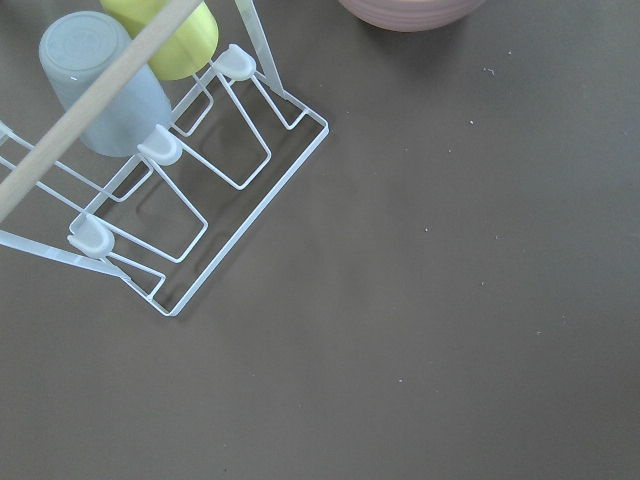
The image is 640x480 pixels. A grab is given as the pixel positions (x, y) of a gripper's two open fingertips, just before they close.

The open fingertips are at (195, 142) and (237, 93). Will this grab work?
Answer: No

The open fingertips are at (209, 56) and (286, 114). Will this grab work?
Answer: Yes

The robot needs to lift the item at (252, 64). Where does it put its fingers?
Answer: [[221, 109], [266, 64]]

